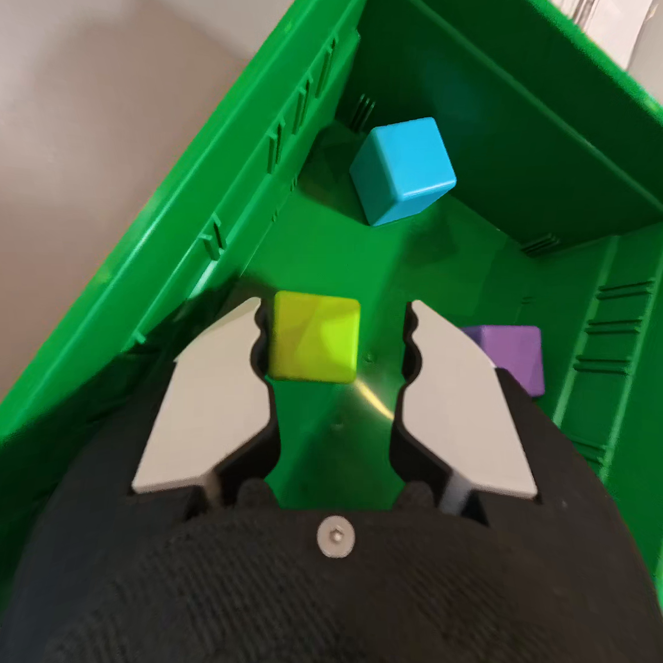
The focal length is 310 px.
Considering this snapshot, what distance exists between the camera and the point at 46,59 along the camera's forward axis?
0.164 metres

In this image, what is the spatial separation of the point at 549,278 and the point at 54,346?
267mm

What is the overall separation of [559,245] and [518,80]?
12.1 centimetres

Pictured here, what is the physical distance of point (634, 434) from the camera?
14.2cm

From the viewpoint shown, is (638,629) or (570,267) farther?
(570,267)

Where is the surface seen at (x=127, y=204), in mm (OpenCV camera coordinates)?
(-110, -70, 171)

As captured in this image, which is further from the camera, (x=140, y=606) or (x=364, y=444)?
(x=364, y=444)

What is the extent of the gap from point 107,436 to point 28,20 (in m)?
0.236

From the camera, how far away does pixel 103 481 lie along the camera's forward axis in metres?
0.064

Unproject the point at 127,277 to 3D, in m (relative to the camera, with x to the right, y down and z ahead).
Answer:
(-0.051, -0.014, 0.081)

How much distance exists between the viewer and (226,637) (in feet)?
0.140

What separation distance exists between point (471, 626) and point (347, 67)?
0.701 feet

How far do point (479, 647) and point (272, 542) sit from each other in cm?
3.1

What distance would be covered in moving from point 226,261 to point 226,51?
0.492 ft

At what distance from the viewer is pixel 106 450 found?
2.72 inches

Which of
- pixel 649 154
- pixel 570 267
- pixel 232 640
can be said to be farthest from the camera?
pixel 570 267

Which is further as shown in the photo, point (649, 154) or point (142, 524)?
point (649, 154)

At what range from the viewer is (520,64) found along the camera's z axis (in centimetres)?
13.8

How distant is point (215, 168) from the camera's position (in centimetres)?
9.2

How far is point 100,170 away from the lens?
6.64 inches

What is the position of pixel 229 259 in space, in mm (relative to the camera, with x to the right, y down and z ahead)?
(-46, -34, 146)

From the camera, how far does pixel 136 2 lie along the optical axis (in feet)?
0.579

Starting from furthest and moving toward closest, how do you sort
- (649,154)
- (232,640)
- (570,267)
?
(570,267), (649,154), (232,640)
